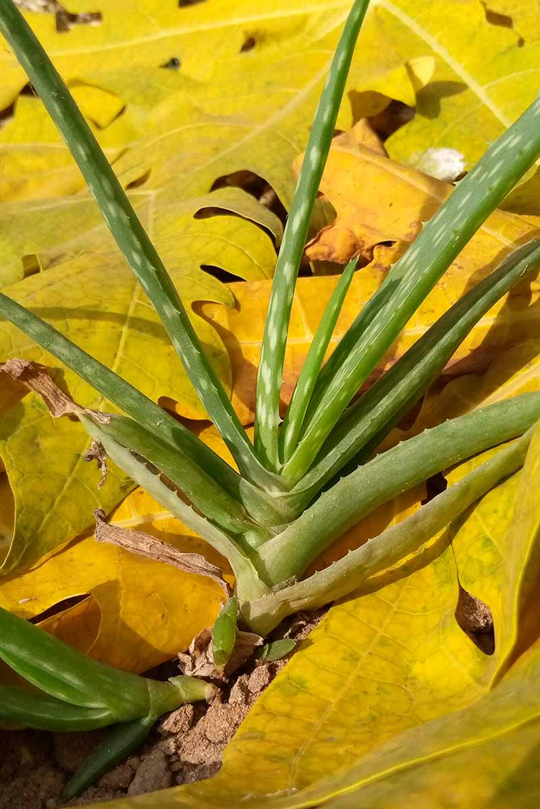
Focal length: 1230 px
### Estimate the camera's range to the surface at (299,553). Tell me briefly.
19.3 inches from the camera.

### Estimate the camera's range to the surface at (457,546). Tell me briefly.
19.5 inches from the camera.

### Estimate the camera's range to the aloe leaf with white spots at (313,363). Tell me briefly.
19.4 inches from the camera.

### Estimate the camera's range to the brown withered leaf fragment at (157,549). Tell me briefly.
19.4 inches from the camera.

